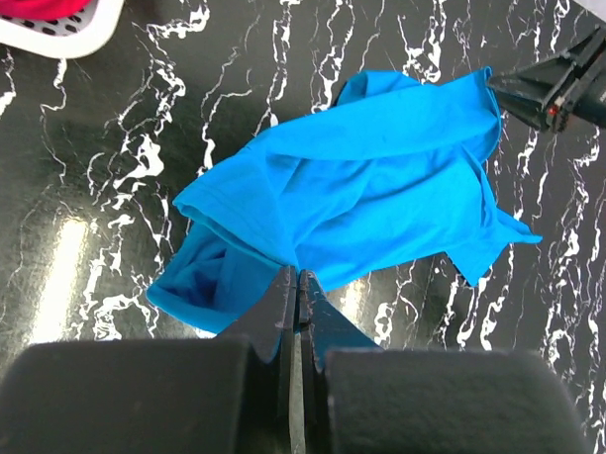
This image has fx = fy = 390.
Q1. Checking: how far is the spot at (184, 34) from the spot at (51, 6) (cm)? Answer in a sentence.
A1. Taking depth into account, the spot at (184, 34) and the spot at (51, 6) are 11.0 cm apart.

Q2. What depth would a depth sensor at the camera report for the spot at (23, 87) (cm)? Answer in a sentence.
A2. The z-distance from the camera to the spot at (23, 87) is 33.2 cm.

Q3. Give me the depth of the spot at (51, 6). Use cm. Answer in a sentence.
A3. From where the picture was taken, the spot at (51, 6) is about 32.1 cm away.

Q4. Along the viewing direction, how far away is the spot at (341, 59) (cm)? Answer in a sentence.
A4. The spot at (341, 59) appears at a camera distance of 43.9 cm.

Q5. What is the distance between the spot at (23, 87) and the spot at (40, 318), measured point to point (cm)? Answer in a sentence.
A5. A string stretched from the spot at (23, 87) to the spot at (40, 318) would measure 20.3 cm.

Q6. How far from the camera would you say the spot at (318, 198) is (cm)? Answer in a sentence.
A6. The image puts the spot at (318, 198) at a depth of 39.1 cm.

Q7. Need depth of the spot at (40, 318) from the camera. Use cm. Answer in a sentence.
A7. The spot at (40, 318) appears at a camera distance of 34.0 cm.

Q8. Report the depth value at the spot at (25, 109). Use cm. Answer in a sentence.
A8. By my estimate, the spot at (25, 109) is 33.3 cm from the camera.

